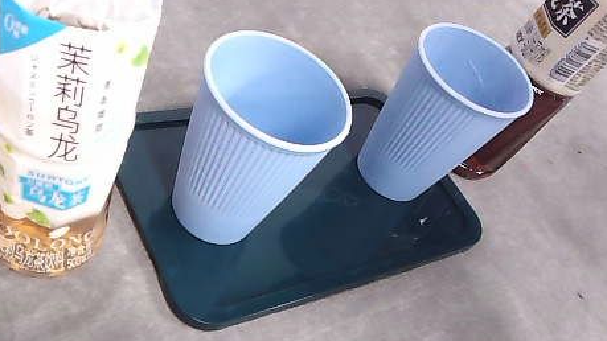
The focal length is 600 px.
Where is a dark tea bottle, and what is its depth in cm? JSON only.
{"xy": [570, 42], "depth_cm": 38.4}
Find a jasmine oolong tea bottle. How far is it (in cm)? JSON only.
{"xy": [62, 102], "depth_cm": 22.3}
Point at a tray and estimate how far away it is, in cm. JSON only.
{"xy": [324, 249], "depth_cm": 40.2}
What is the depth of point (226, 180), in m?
0.320
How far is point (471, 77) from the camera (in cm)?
42.0
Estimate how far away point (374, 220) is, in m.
0.433
